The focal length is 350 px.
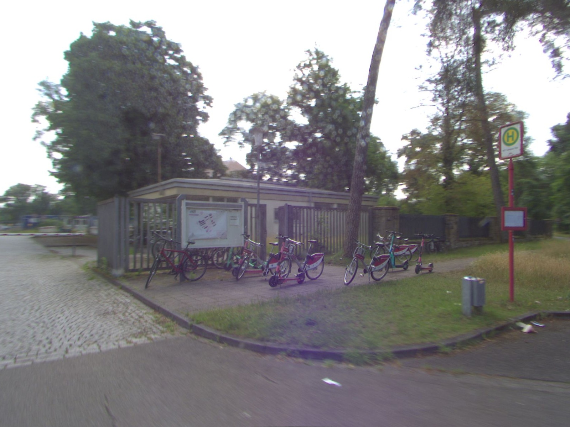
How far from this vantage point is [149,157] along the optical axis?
30.6 metres

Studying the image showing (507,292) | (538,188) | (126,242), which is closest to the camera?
(507,292)

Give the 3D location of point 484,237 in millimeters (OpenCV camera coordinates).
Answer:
(13513, 1533, 23306)

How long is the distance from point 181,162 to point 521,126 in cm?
2921

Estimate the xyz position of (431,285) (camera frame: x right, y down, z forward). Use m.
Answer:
(3.55, 1.70, 8.38)

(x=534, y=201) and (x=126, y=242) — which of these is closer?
(x=126, y=242)

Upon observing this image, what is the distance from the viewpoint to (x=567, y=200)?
49671mm

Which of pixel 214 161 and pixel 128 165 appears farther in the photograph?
pixel 214 161

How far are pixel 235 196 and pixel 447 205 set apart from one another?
16.2m

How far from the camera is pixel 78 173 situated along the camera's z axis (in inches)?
1100

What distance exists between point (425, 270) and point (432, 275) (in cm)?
37

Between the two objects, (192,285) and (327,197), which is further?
(327,197)

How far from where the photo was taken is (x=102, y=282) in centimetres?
955

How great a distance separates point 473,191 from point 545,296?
861 inches

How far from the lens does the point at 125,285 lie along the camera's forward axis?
868 cm

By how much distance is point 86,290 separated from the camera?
8.51 metres

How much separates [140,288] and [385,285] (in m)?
5.88

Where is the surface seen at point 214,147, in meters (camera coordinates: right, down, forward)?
(-6.38, -5.68, 31.82)

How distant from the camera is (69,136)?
25.6 metres

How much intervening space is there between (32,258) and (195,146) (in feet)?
54.9

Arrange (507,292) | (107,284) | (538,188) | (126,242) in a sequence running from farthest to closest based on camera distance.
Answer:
1. (538,188)
2. (126,242)
3. (107,284)
4. (507,292)

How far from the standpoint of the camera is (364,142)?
503 inches

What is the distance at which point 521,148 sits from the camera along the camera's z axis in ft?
20.9
